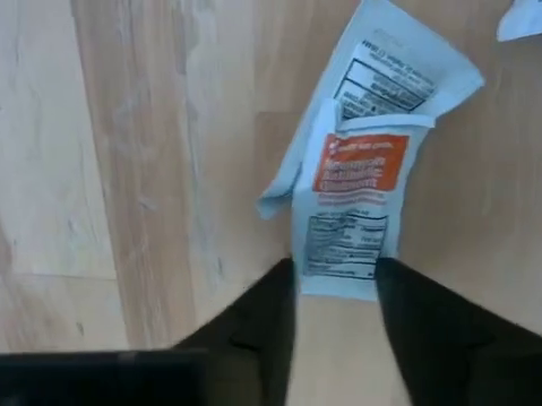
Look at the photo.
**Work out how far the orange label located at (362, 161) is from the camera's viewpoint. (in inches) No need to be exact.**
Roughly 3in

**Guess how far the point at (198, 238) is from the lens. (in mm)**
Roughly 102mm

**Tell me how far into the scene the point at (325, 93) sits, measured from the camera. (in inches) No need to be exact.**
Roughly 3in

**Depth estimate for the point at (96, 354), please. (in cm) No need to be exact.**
Roughly 4cm

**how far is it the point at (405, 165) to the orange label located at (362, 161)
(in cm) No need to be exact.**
Roughly 1cm

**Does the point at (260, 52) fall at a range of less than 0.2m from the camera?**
Yes

